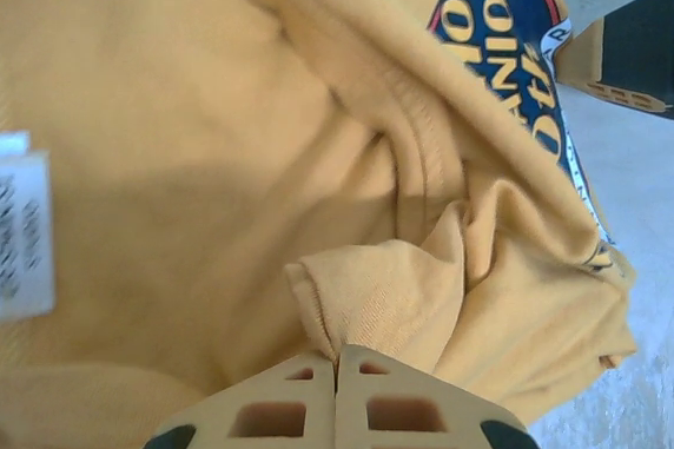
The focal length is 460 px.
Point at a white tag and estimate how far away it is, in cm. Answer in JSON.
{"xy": [6, 179], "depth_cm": 10.9}
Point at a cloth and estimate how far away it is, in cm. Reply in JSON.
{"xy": [296, 120], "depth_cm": 15.9}
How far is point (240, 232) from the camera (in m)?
0.144
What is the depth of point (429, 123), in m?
0.161
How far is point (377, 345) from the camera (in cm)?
10.3
